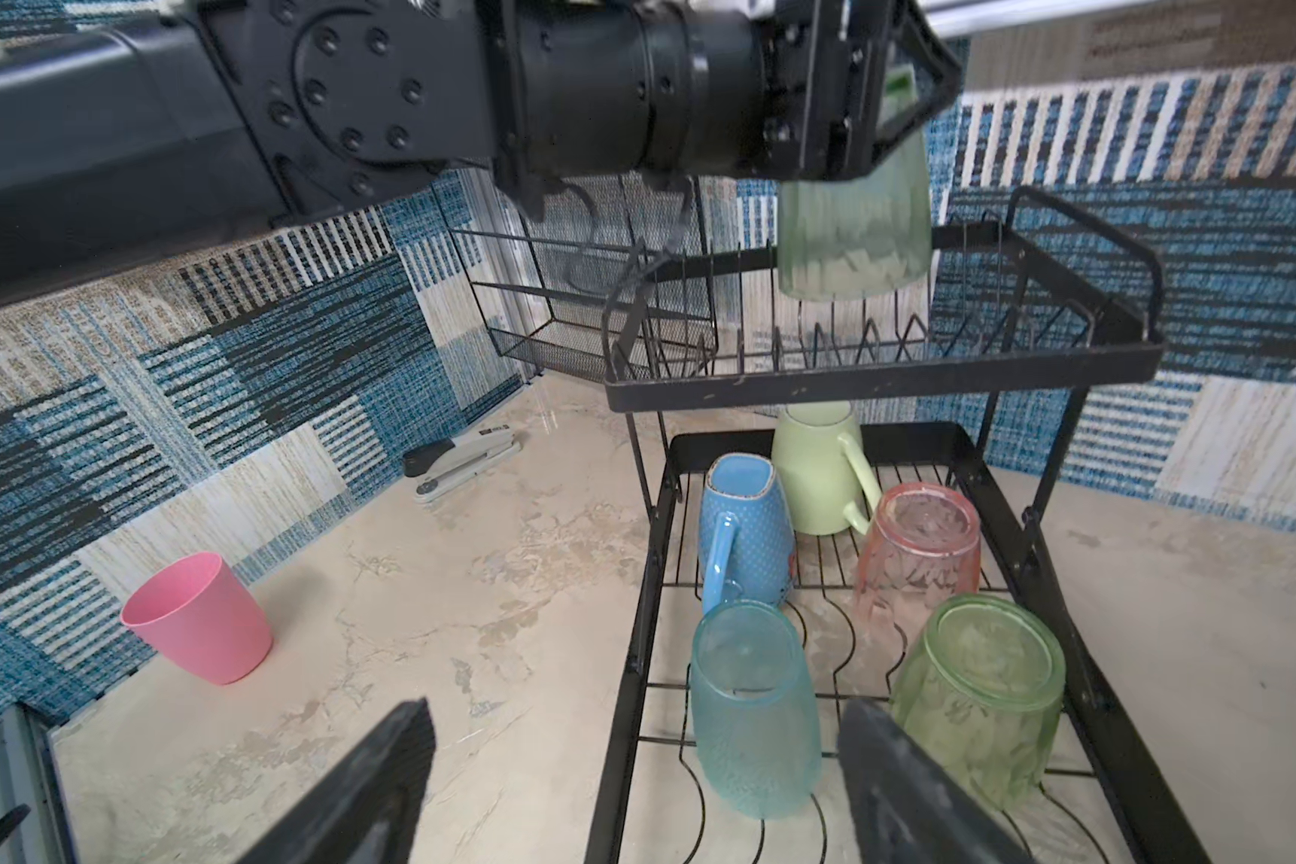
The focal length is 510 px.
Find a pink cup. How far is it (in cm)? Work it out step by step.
Location: (196, 618)
Opposite edges: (158, 572), (243, 676)
Apparent size = √((243 - 158)² + (676 - 572)²) = 134 px
Actual size ≈ 12.2 cm
Distance = focal length × actual size / apparent size = 510 × 12.2 / 134 = 46.4 cm
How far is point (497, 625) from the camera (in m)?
0.493
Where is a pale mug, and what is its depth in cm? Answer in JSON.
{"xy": [810, 469], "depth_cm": 44.6}
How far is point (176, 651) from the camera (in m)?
0.456
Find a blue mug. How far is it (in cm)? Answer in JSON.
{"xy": [748, 524], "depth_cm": 38.1}
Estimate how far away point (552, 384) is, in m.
0.866
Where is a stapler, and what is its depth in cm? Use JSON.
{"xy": [458, 461], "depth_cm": 67.9}
